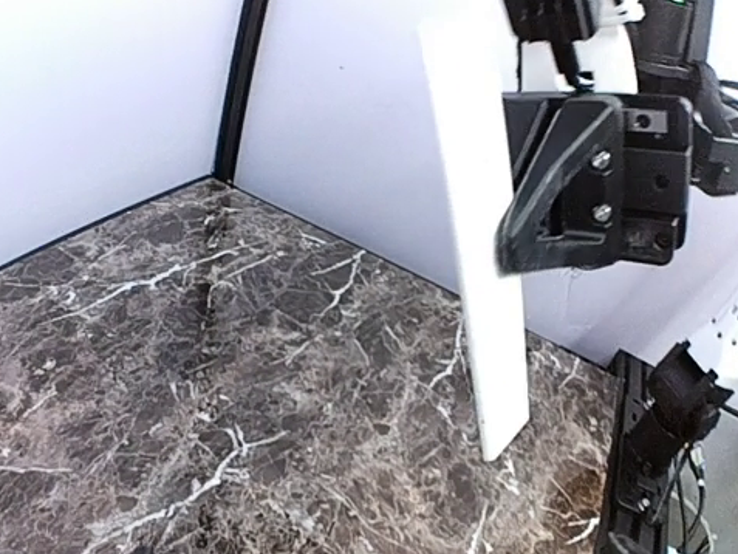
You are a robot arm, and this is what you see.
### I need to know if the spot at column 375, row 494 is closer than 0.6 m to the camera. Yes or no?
yes

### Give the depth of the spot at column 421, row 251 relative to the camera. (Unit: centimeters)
about 83.0 cm

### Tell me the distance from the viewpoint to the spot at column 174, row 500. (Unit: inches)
about 14.7 in

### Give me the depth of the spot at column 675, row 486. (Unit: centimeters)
about 50.6 cm

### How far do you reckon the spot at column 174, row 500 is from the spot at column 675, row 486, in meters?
about 0.527 m

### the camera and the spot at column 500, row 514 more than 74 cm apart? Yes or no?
no

